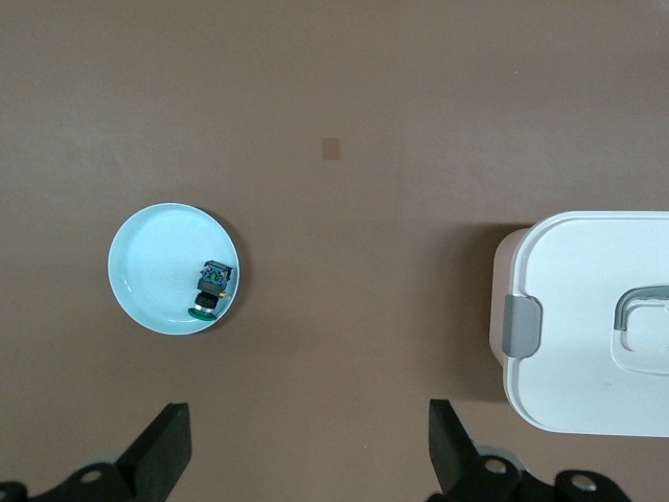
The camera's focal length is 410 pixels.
Express, in the camera's frame, the shift needed to bring the pale blue round plate at 161,248 to the location of the lid at 586,309: left/right, up/down, forward/back. I need it in centimetres. Roughly is fine.
Answer:
right by 50 centimetres / down by 6 centimetres / back by 16 centimetres
From this view, does the pale blue round plate at 161,248 appear narrower than 40 centimetres?
Answer:
yes
